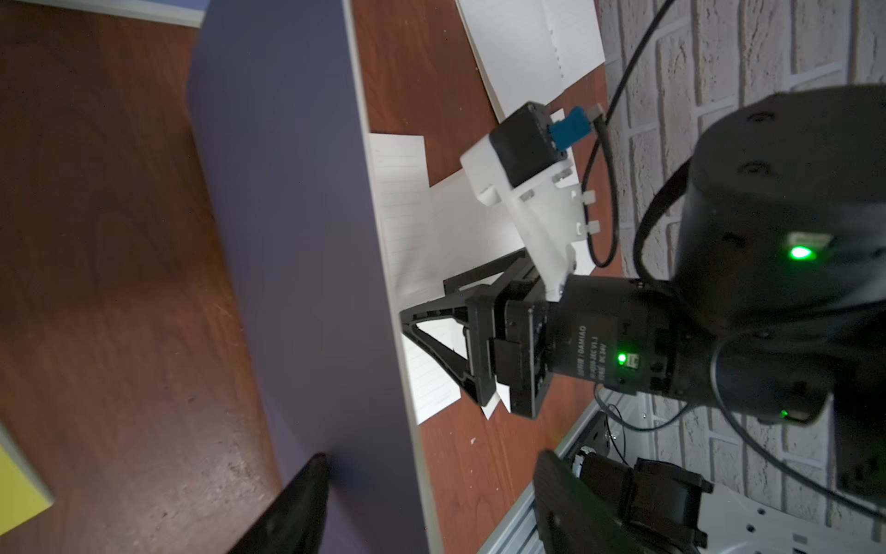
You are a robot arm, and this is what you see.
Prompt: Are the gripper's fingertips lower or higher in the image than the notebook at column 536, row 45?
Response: lower

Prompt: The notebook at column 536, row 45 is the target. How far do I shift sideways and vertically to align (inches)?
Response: right 4.4 inches, up 6.1 inches

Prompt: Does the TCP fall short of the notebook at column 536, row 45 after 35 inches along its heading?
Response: nope

